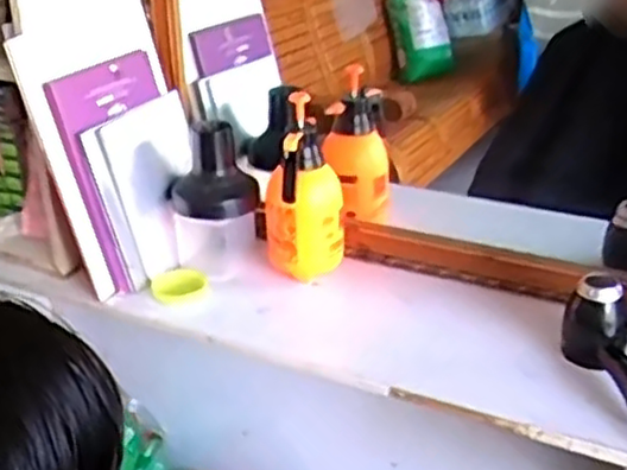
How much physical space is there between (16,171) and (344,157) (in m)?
0.618

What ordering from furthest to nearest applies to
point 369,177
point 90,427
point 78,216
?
point 369,177 → point 78,216 → point 90,427

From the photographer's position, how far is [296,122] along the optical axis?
1342mm

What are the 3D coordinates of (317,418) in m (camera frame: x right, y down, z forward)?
(0.008, 0.372, 1.689)

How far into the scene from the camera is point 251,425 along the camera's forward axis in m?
1.765

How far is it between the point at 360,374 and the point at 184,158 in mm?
523

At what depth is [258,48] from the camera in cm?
167.5

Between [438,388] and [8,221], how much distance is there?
0.862 m

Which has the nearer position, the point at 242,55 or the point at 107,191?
the point at 107,191

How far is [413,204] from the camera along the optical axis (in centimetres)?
169.4

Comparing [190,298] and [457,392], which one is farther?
[190,298]

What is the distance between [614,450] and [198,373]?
96.0cm

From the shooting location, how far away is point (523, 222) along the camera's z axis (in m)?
1.608

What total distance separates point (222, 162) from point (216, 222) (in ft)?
0.336

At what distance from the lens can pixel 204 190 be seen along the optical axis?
1412 millimetres

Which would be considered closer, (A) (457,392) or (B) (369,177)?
(A) (457,392)

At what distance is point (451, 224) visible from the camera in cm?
169.8

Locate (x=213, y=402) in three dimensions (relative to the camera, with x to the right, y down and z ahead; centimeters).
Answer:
(-21.5, 35.9, 177.7)

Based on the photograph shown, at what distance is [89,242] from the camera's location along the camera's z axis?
134.3 centimetres

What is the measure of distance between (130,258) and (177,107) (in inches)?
12.16

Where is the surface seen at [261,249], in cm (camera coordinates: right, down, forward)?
(-9.4, 2.7, 151.2)

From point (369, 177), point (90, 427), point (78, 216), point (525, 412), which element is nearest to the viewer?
point (90, 427)

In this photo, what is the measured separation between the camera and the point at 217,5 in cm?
165.4
